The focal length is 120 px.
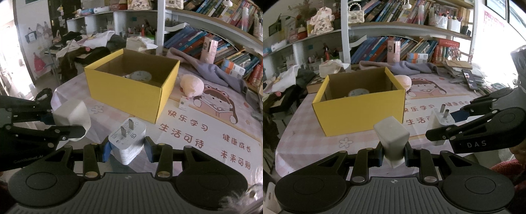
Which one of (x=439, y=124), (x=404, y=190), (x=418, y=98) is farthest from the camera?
(x=418, y=98)

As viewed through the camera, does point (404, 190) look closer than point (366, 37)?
Yes

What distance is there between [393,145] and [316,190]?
8.6 cm

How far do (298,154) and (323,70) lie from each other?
0.45 meters

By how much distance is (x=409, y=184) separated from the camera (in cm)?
5.6

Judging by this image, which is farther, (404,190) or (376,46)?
(376,46)

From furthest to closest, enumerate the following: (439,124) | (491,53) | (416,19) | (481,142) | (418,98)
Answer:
(491,53) > (416,19) > (418,98) > (439,124) > (481,142)

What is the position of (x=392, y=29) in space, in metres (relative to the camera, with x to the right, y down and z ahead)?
(-0.022, -0.689, 0.826)

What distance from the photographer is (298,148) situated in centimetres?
27.6

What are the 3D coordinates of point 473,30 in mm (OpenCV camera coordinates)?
(633, -681, 670)

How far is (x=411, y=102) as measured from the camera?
49.0 cm

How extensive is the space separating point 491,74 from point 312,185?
1751 mm

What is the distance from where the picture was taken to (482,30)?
35.72 inches

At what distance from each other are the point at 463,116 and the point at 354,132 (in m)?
0.29

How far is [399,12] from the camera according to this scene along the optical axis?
0.63 m

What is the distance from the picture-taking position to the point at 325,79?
0.38 metres

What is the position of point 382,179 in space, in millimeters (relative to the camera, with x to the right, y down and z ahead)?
(-7, 36, 61)

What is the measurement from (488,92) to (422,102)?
453 millimetres

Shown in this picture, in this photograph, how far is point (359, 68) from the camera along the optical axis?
0.72m

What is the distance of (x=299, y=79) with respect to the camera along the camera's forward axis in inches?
22.49

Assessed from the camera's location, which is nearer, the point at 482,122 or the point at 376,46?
the point at 482,122

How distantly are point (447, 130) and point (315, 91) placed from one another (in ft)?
2.09

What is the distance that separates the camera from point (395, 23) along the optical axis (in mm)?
652
